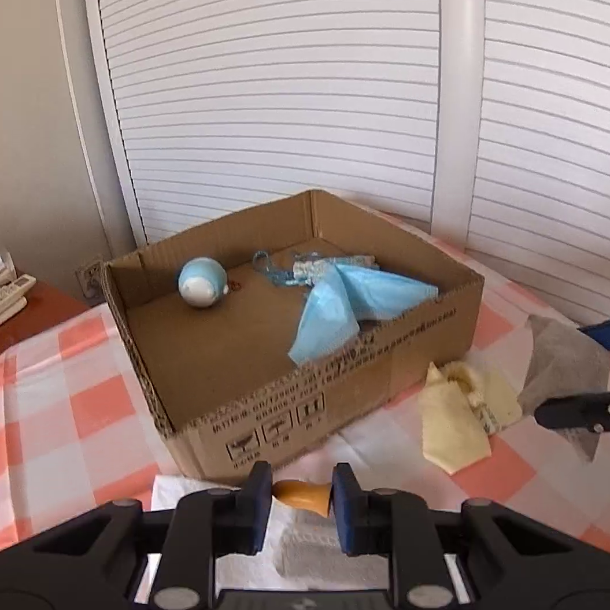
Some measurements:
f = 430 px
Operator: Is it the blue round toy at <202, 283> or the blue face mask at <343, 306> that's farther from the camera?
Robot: blue round toy
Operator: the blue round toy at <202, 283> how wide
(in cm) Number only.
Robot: 5
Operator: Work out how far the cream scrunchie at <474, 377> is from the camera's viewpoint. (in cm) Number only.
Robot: 32
